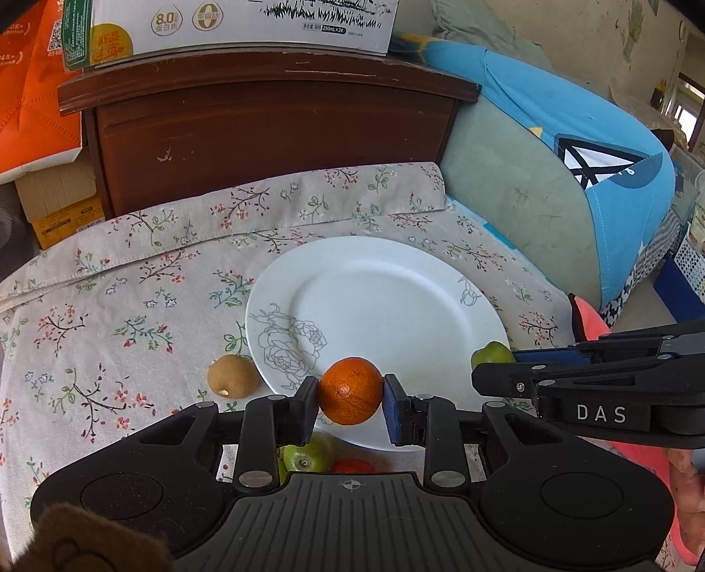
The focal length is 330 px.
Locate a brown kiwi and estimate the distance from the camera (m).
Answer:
(232,377), 0.181 m

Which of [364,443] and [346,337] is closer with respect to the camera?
[364,443]

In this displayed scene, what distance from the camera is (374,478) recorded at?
60 millimetres

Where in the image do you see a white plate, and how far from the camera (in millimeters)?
(397,282), 292 millimeters

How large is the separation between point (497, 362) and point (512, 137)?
339 millimetres

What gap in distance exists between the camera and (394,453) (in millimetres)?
185

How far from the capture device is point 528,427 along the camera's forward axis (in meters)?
0.08

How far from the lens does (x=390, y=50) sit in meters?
0.47

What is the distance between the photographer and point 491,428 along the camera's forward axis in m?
0.08

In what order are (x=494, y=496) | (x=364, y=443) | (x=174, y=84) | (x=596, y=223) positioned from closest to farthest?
1. (x=494, y=496)
2. (x=364, y=443)
3. (x=174, y=84)
4. (x=596, y=223)

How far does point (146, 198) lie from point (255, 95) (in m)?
0.15

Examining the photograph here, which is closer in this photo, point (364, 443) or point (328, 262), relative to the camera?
point (364, 443)

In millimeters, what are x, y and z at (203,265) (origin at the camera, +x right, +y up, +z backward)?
(-134, 35, -272)

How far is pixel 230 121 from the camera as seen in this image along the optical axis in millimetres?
263

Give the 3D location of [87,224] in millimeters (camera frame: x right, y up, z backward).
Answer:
(-388, 116, -352)

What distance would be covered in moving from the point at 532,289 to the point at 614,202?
0.15 metres

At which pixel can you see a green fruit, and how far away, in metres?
(306, 458), 0.149 metres

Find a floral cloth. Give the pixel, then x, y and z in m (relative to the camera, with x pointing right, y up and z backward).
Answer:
(132, 282), at (-0.194, 0.019, -0.242)

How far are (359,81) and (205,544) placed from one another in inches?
14.43

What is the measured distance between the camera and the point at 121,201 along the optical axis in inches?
10.09

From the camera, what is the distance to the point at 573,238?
12.93 inches
